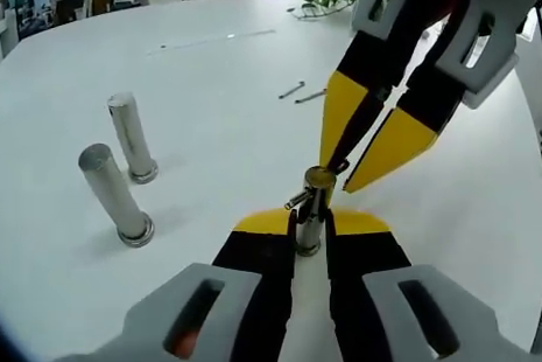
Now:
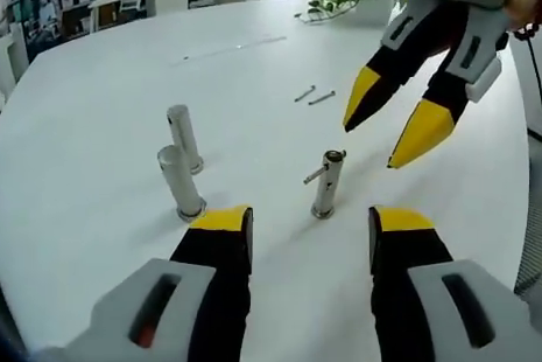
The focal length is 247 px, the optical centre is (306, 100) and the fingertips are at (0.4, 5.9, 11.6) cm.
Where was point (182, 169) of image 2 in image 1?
[112, 177]
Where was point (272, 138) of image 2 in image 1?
[245, 142]
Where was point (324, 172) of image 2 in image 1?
[308, 197]
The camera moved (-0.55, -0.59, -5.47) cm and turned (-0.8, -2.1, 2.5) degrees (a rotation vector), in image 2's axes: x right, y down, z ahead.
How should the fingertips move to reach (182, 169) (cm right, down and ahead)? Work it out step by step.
In image 1: (112, 177)
Lens distortion: too large to triangulate
Estimated depth: about 14.4 cm
Right of the camera: about -8.2 cm
Down from the camera: about 4.6 cm
Offset = (right, down, depth) - fingertips = (-8.2, 4.6, 14.4) - (0.4, 5.9, 11.6) = (-8.6, -1.3, 2.8) cm
Would closing now pinch that exact spot? no
